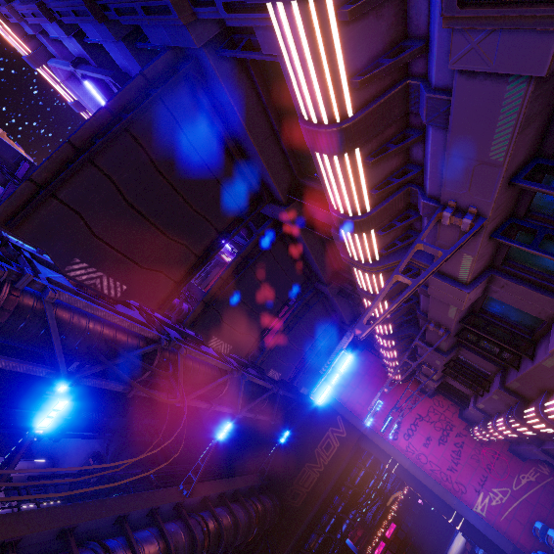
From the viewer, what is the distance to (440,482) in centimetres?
1632

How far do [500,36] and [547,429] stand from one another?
937 cm

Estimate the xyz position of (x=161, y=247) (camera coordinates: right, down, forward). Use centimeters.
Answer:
(-266, -70, 730)

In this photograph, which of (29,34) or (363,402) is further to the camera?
(363,402)

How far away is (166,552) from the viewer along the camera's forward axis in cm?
1092

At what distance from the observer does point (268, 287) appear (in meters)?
11.2

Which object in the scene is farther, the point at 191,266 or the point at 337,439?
the point at 337,439

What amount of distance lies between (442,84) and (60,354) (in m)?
9.49

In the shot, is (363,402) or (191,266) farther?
(363,402)

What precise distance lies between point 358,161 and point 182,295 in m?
12.9

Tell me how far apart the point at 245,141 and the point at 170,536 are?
1340 cm

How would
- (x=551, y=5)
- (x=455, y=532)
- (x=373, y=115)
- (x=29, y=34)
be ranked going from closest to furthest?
(x=551, y=5) → (x=373, y=115) → (x=29, y=34) → (x=455, y=532)

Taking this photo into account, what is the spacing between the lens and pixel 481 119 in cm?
307

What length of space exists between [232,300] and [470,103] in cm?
820

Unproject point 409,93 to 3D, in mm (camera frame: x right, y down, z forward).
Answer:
(1630, -2255, 3755)

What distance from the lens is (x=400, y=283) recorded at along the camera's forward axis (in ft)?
25.8

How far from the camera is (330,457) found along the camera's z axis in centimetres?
2028

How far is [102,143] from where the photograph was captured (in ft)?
17.0

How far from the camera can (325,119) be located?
372 cm

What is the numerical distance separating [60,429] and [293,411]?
14.2 meters

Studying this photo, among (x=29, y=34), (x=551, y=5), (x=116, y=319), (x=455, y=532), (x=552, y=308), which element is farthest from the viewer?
(x=455, y=532)

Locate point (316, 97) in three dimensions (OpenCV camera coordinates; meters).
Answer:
(0.46, -2.06, 3.52)

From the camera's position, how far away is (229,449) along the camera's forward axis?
2327 centimetres
